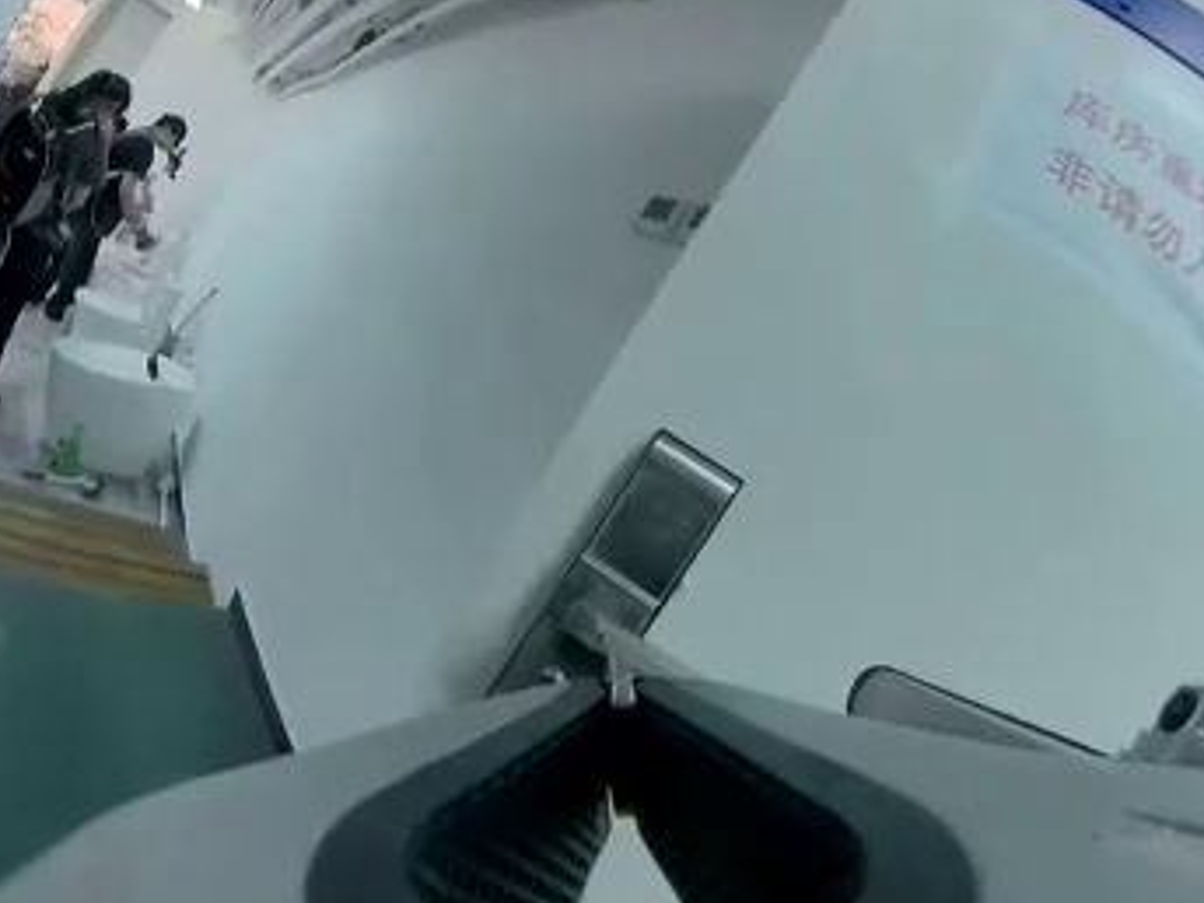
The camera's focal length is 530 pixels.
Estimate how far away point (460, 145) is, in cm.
141.8
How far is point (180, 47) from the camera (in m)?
2.744
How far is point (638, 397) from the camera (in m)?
0.382
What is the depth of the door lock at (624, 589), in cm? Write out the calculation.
True size: about 7.0 cm
Opposite edges: (572, 556), (657, 611)
Apparent size = sqrt((657 - 572)^2 + (611 - 556)^2) = 101 px
Depth = focal length * true size / apparent size = 530 * 7.0 / 101 = 36.7 cm
